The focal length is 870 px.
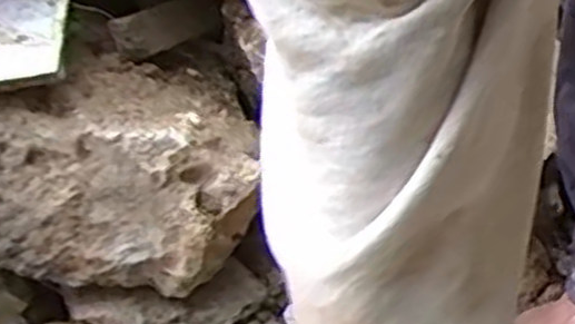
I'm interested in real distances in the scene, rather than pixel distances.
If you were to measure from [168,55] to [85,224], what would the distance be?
124 millimetres

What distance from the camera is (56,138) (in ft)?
1.584

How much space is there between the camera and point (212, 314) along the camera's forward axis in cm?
52.4

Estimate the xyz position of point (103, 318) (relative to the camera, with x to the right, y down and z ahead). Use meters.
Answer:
(-0.098, 0.086, 0.503)

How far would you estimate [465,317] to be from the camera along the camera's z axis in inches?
11.85

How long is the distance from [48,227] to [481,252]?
26.5 centimetres

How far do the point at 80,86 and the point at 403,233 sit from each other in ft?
0.895

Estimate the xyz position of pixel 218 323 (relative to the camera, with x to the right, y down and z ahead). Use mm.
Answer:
(-39, 94, 525)

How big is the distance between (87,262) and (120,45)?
13.1 cm

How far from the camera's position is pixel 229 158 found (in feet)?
1.632

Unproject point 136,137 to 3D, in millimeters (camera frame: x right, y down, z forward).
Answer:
(-78, -13, 482)

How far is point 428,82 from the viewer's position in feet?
0.882

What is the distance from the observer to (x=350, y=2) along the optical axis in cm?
26.3

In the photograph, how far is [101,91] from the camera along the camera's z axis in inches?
19.84

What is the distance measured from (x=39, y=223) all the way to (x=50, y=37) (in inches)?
3.88

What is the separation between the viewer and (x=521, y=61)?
291 millimetres

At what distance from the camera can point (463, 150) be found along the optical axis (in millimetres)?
282

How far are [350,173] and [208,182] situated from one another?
219mm
